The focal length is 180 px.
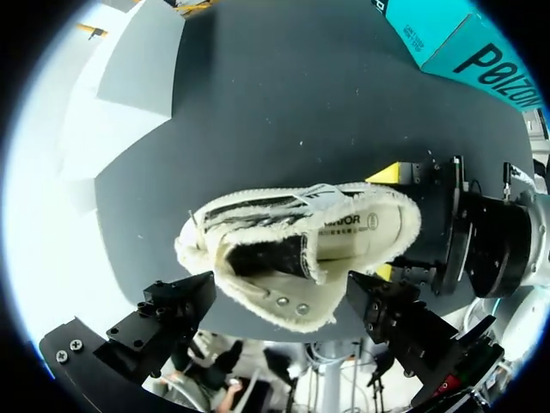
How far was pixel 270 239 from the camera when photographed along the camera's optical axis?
10.8 cm

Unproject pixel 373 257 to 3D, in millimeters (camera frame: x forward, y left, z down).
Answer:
(156, -90, 45)

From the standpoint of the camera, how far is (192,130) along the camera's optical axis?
21.4 cm

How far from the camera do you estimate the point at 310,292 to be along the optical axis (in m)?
0.143

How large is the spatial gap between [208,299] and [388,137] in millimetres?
226

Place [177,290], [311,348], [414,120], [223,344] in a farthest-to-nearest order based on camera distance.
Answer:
[223,344] → [311,348] → [414,120] → [177,290]

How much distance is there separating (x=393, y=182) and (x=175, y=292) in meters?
0.181

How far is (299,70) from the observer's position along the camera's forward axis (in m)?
0.173

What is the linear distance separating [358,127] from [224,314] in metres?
0.329

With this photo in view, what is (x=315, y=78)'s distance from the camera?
0.563 ft

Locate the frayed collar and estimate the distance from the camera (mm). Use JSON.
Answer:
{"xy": [284, 306], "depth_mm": 135}

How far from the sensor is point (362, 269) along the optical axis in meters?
0.148

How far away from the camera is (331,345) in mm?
803

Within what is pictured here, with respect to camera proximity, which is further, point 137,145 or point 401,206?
point 137,145

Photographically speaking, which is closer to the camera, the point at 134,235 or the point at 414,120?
the point at 414,120

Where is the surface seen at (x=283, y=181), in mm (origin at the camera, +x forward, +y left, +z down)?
(200, -3, -33)

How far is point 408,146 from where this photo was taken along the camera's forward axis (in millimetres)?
162

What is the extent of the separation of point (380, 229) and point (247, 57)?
0.274 meters
